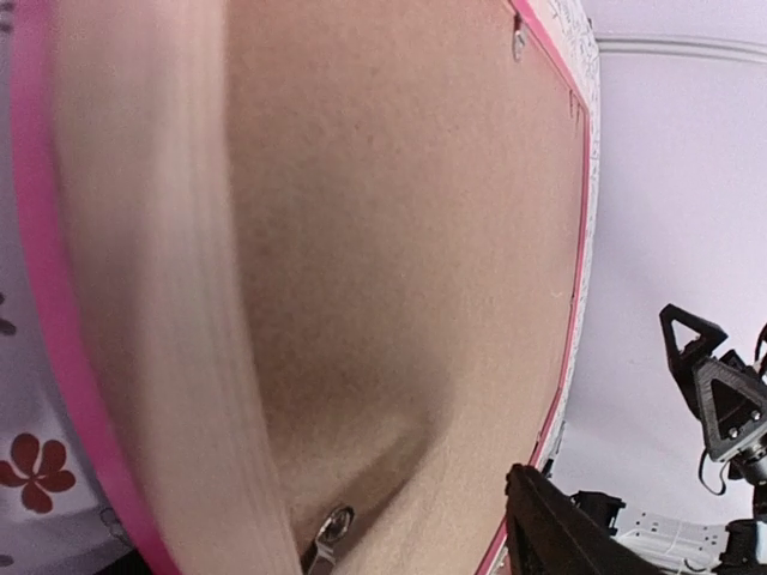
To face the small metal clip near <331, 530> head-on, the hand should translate 15 millimeters to the left and 27 millimeters down.
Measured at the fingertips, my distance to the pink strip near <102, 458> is 65 millimeters.
